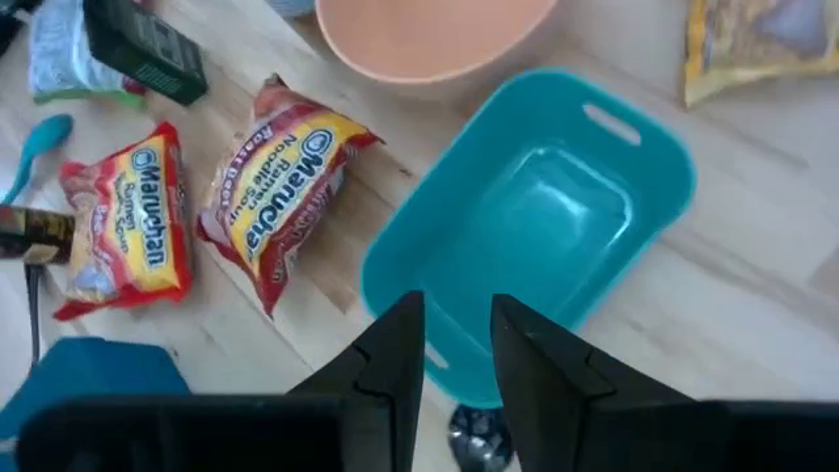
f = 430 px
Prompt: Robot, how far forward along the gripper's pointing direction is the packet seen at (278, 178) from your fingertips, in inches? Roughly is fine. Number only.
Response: 6

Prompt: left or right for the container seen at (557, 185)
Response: right

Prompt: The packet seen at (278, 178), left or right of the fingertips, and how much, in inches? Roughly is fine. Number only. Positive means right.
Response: -4

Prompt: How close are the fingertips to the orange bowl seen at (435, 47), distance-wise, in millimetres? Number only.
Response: 232

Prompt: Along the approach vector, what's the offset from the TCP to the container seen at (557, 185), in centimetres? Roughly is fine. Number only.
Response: 15

